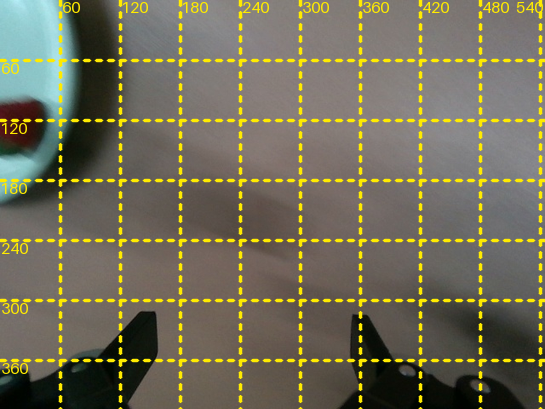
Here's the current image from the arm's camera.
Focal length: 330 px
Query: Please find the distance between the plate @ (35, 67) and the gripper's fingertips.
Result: 19.9 cm
